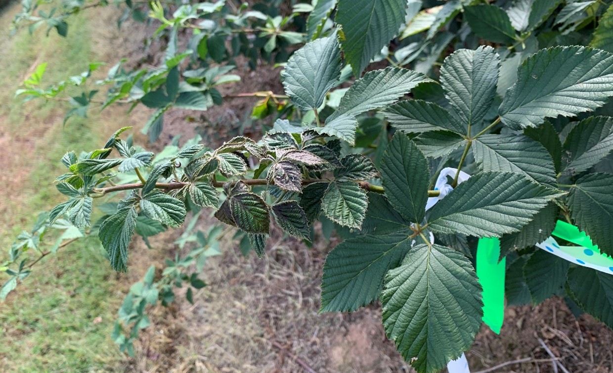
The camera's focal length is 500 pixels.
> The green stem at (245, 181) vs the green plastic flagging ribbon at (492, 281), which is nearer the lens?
Between the green stem at (245, 181) and the green plastic flagging ribbon at (492, 281), the one more in the foreground is the green stem.
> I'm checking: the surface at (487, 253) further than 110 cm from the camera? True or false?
false
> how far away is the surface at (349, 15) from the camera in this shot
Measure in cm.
The estimated depth of the surface at (349, 15) from the camera is 46.3 cm.
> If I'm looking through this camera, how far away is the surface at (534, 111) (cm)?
The camera is separated from the surface at (534, 111) by 40.4 cm.
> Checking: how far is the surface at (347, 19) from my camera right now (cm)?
The camera sees the surface at (347, 19) at a depth of 46.2 cm.
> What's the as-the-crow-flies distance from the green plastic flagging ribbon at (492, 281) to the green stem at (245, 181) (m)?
The green plastic flagging ribbon at (492, 281) and the green stem at (245, 181) are 0.262 m apart.
